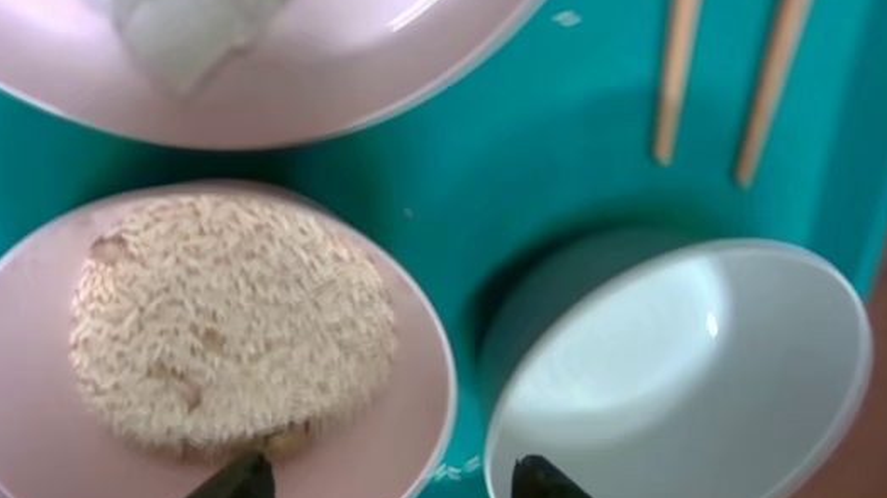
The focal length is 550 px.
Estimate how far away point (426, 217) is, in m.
0.17
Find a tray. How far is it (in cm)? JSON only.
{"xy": [513, 165], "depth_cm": 16.9}
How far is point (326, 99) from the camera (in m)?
0.14
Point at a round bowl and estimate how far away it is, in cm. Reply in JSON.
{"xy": [677, 370], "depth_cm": 21.0}
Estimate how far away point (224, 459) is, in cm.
18.4
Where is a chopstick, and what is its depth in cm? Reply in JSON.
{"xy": [760, 104], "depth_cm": 16.8}
